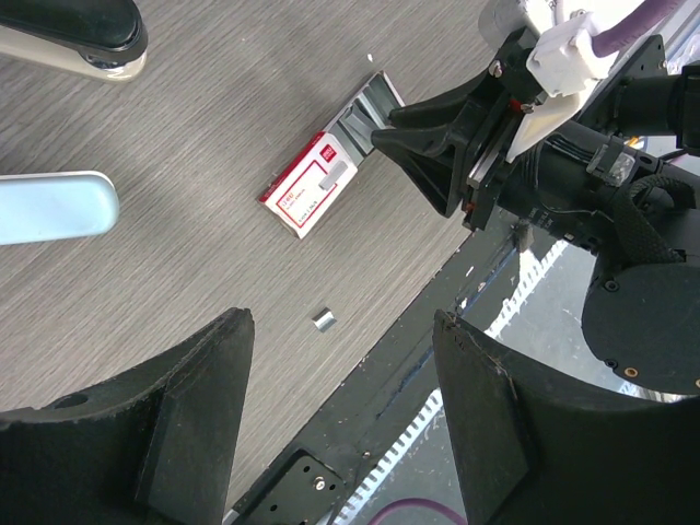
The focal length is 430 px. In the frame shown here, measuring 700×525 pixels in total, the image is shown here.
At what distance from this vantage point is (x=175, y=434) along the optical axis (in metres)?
0.08

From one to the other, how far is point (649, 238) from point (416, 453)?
1.188ft

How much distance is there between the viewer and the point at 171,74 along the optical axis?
25.1 cm

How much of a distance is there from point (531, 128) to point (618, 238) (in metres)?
0.06

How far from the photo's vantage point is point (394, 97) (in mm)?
331

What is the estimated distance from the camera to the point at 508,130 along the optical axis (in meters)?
0.20

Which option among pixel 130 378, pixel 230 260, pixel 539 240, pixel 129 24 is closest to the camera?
pixel 130 378

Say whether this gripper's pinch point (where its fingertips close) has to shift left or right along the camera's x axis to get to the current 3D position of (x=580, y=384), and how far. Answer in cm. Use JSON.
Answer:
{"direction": "right", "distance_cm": 4.7}

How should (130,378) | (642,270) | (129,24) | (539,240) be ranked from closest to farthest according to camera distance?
(130,378)
(642,270)
(129,24)
(539,240)

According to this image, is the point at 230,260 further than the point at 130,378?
Yes

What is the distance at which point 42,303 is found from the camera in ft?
0.79

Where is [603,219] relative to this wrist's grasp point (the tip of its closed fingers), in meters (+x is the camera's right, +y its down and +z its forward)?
(0.126, -0.040, 0.058)

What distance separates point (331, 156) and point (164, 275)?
139mm

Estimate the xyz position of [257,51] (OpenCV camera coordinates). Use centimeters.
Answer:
(-6.0, -13.7, 27.4)

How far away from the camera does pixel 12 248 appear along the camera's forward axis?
0.752 ft

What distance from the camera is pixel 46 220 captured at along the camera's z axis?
0.636 feet

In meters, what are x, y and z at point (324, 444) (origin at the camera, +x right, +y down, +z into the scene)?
(-0.024, 0.159, 0.379)

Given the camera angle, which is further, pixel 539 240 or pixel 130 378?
pixel 539 240

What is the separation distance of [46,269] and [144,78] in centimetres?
12.2

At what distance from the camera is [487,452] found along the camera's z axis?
0.09 m

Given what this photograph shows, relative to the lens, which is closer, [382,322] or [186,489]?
[186,489]

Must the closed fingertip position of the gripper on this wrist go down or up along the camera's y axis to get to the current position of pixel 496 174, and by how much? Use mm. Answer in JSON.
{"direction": "up", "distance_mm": 61}

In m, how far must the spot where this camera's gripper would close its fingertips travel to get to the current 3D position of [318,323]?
0.20

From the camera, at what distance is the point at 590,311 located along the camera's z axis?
164 millimetres

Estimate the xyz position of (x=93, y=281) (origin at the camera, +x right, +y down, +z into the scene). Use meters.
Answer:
(-0.153, 0.010, 0.254)

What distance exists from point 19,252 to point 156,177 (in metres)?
0.08

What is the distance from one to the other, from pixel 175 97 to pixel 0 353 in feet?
0.58
